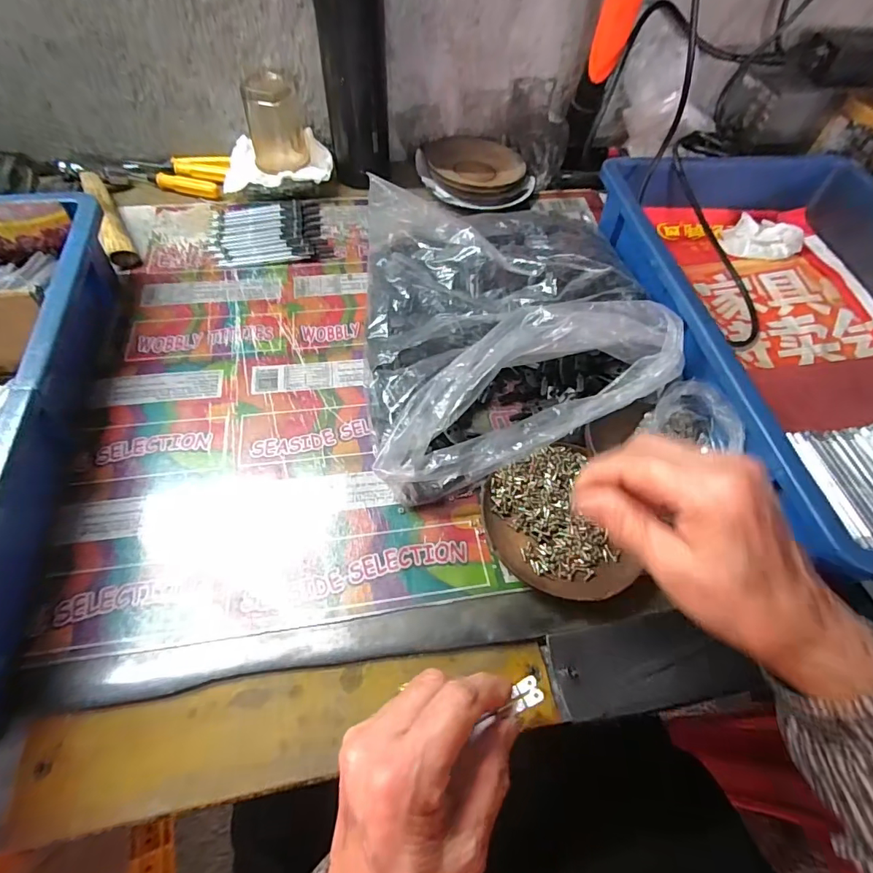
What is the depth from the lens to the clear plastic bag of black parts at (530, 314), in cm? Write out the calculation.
Edge pixels: (406, 189), (406, 505)
Real span parallel to the image plane ~ 27.1 cm
Apparent span = 505 - 189 = 316 px
Focal length ~ 470 px
Depth = focal length * real span / apparent span = 470 * 27.1 / 316 = 40.3 cm
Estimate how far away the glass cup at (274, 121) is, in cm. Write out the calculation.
Edge pixels: (264, 68), (286, 171)
Real span parallel to the image plane ~ 11.4 cm
Apparent span = sqrt((286 - 264)**2 + (171 - 68)**2) = 105 px
Depth = focal length * real span / apparent span = 470 * 11.4 / 105 = 51.0 cm
